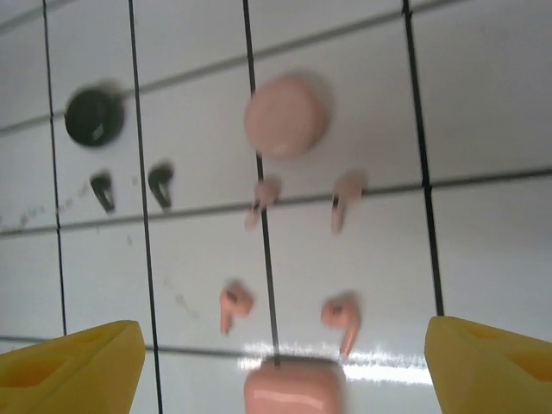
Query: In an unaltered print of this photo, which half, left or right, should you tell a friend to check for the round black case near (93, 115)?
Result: left
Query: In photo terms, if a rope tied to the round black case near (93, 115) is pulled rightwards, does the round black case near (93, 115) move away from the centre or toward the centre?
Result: toward the centre
